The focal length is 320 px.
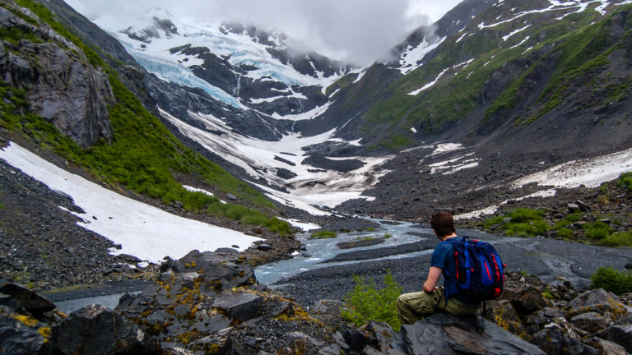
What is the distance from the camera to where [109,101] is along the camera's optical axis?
3519 cm

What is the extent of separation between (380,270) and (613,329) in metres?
11.8

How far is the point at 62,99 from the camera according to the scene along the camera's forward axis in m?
23.8

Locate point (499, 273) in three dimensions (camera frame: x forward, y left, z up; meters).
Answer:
(4.59, -2.66, -1.39)

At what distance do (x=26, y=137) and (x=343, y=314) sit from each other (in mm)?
21791

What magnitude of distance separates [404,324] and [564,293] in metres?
8.14

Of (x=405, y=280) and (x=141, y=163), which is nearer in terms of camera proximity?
(x=405, y=280)

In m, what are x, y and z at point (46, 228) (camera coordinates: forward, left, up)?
(11.51, 9.79, -1.84)

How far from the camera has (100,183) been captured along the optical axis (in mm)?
20141

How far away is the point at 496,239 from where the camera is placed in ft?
82.5

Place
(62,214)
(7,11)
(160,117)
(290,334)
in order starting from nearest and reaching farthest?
(290,334)
(62,214)
(7,11)
(160,117)

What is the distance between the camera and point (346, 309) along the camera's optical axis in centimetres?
710

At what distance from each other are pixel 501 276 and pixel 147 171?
96.7 ft

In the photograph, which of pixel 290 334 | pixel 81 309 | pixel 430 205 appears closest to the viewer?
pixel 81 309

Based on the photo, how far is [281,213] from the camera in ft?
149

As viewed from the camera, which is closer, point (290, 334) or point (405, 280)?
point (290, 334)

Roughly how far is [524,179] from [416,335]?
157 ft

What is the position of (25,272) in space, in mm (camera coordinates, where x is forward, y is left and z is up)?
(9195, 8447, -2760)

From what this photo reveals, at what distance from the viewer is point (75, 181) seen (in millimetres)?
16906

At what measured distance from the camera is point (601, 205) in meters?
25.0

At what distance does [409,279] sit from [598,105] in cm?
6333

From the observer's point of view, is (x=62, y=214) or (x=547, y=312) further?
(x=62, y=214)

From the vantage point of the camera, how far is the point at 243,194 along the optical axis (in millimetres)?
42844
